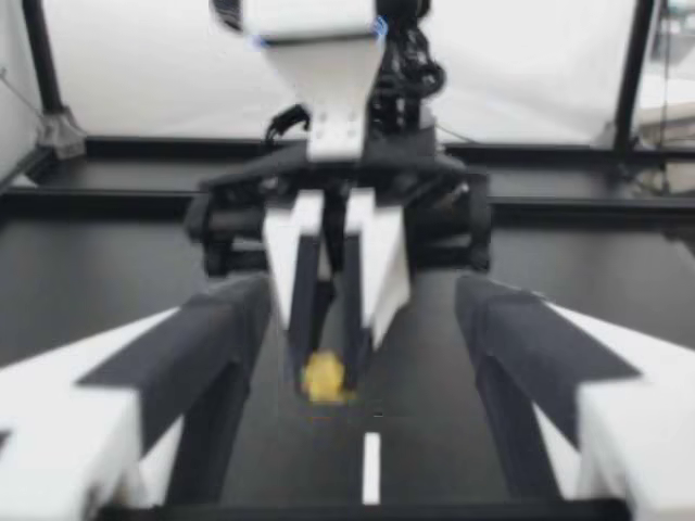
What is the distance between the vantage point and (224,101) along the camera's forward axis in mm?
948

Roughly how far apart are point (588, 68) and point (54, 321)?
2.242 ft

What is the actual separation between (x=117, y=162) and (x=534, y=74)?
54.4cm

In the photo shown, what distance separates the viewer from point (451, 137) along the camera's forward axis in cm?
96.1

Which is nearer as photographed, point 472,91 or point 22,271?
point 22,271

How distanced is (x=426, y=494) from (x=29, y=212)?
54.6cm

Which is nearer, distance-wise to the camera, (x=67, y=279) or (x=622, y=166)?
(x=67, y=279)

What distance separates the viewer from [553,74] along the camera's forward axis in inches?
35.29

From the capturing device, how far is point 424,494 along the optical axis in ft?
1.364

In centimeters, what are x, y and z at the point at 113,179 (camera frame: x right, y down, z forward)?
(-30.1, -9.1, 81.6)

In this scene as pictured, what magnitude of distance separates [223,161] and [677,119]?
2.130 feet

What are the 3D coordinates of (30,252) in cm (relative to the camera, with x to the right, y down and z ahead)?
(-32.5, -0.4, 66.4)

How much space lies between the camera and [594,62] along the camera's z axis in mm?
870

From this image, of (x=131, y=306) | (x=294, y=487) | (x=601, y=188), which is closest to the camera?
(x=294, y=487)

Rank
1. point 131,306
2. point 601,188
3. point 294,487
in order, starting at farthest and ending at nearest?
point 601,188
point 131,306
point 294,487

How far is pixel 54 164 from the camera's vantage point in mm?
856

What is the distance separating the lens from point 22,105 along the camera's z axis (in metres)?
0.817

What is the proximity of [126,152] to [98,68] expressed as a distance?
11.2 cm

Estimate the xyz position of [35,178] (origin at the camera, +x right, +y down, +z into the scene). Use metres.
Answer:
(-0.389, -0.092, 0.807)

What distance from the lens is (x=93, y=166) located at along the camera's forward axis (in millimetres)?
850

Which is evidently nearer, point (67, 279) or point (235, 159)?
point (67, 279)

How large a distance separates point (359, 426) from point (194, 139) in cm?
54.1

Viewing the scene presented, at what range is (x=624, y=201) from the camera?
744 millimetres
